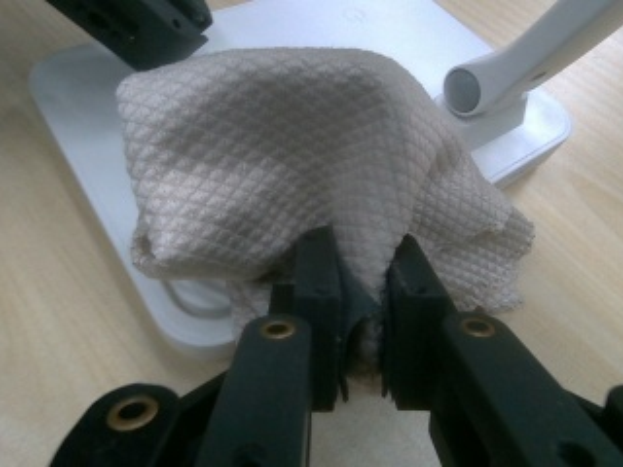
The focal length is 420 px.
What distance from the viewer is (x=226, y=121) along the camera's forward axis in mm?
77

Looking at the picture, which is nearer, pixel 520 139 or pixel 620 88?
pixel 520 139

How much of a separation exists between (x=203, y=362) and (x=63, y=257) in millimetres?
53

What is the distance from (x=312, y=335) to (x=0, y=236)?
0.351 ft

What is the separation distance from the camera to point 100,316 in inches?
4.68

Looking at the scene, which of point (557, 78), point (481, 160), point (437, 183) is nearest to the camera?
point (437, 183)

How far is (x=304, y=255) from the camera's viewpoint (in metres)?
0.084

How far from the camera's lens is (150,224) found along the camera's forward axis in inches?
3.07

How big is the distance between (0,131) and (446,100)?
147 millimetres

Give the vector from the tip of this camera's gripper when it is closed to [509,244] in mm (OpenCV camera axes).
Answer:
(43, -4, 0)

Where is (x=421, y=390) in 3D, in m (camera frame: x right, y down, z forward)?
(0.020, 0.028, 0.075)

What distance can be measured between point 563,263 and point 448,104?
0.244 ft

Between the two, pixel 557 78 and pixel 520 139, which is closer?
pixel 520 139

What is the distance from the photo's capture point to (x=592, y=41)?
0.104 metres

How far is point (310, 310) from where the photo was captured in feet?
0.235

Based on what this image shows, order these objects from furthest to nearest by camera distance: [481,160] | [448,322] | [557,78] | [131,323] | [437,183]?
1. [557,78]
2. [481,160]
3. [131,323]
4. [437,183]
5. [448,322]

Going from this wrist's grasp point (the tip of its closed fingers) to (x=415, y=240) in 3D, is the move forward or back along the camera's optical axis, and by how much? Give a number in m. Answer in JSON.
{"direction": "back", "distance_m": 0.021}

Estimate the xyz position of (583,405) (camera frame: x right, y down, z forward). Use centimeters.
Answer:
(4.0, 2.5, 6.1)

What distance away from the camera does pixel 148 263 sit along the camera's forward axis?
0.264ft

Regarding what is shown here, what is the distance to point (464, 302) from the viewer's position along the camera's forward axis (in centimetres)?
11.2

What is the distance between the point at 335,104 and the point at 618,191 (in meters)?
0.158

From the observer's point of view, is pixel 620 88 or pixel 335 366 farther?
pixel 620 88

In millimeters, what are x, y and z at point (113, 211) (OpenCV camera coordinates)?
(-57, -6, 121)

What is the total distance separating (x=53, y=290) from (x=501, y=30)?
0.235 metres

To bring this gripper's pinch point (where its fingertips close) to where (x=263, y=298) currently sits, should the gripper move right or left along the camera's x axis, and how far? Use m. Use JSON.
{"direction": "left", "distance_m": 0.020}

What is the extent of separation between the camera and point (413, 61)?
0.562ft

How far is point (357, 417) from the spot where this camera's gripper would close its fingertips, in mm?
45
